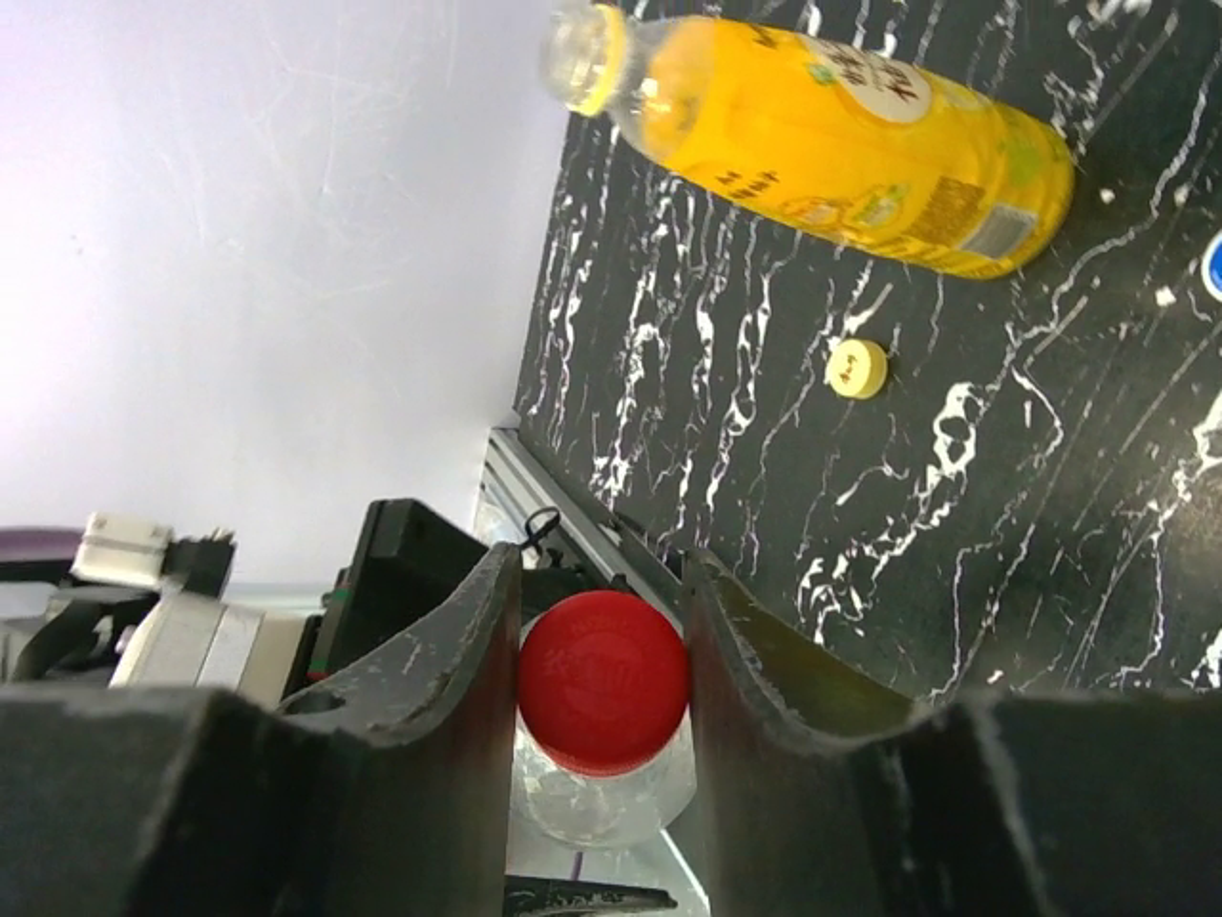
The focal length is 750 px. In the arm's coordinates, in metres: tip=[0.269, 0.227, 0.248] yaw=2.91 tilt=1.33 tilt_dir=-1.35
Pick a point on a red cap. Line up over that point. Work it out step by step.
Red cap: pixel (604, 660)
Where the gripper would land: (1191, 581)
Error right in the image: about 0.019 m (measured parallel to the ground, though from here the point appears left of the landing spot)
Error up in the image: about -0.017 m
Image right, in the arm's axes = (cos(yaw), sin(yaw)) = (cos(2.91), sin(2.91)) = (-0.973, 0.230)
Image up, in the arm's axes = (-sin(yaw), cos(yaw)) = (-0.230, -0.973)
Move = error right * image right + error up * image up = 0.019 * (-0.973, 0.230) + (-0.017) * (-0.230, -0.973) = (-0.015, 0.021) m
Target = tip + move = (0.269, 0.227) + (-0.015, 0.021) = (0.254, 0.248) m
Distance to move = sqrt((-0.015)^2 + 0.021^2) = 0.026 m
Lined up already (within 0.02 m)? 0.026 >= 0.02, so no
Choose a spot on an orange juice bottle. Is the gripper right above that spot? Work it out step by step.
Orange juice bottle: pixel (863, 151)
Where the gripper would land: (1191, 581)
Error right in the image: about -0.023 m
Error up in the image: about 0.142 m
Image right, in the arm's axes = (cos(yaw), sin(yaw)) = (cos(2.91), sin(2.91)) = (-0.973, 0.230)
Image up, in the arm's axes = (-sin(yaw), cos(yaw)) = (-0.230, -0.973)
Move = error right * image right + error up * image up = -0.023 * (-0.973, 0.230) + 0.142 * (-0.230, -0.973) = (-0.010, -0.143) m
Target = tip + move = (0.269, 0.227) + (-0.010, -0.143) = (0.259, 0.084) m
Distance to move = sqrt((-0.010)^2 + (-0.143)^2) = 0.143 m
Lined up (within 0.02 m)? 0.143 >= 0.02, so no
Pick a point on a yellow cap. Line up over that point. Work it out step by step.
Yellow cap: pixel (860, 362)
Where the gripper would land: (1191, 581)
Error right in the image: about -0.126 m
Error up in the image: about 0.117 m
Image right, in the arm's axes = (cos(yaw), sin(yaw)) = (cos(2.91), sin(2.91)) = (-0.973, 0.230)
Image up, in the arm's axes = (-sin(yaw), cos(yaw)) = (-0.230, -0.973)
Move = error right * image right + error up * image up = -0.126 * (-0.973, 0.230) + 0.117 * (-0.230, -0.973) = (0.096, -0.143) m
Target = tip + move = (0.269, 0.227) + (0.096, -0.143) = (0.365, 0.084) m
Distance to move = sqrt(0.096^2 + (-0.143)^2) = 0.172 m
Lined up already (within 0.02 m)? 0.172 >= 0.02, so no
